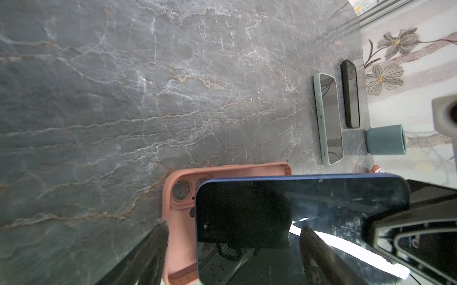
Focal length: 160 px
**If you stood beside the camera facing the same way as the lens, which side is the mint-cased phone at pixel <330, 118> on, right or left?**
right

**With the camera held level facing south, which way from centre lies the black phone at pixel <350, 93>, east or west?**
west

